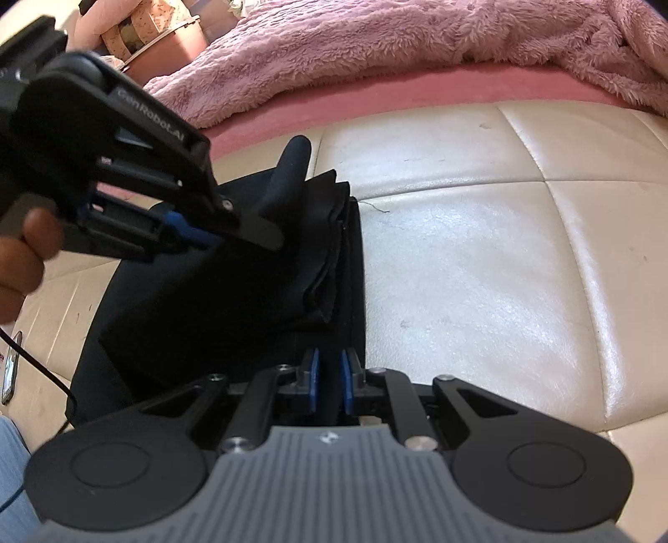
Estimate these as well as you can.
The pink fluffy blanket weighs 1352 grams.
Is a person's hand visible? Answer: Yes, at the left edge.
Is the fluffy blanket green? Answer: No, the fluffy blanket is pink.
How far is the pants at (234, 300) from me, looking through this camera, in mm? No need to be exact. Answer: 187 millimetres
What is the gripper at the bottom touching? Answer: It is touching the folded black fabric.
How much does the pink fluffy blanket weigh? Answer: The pink fluffy blanket weighs 1352 grams.
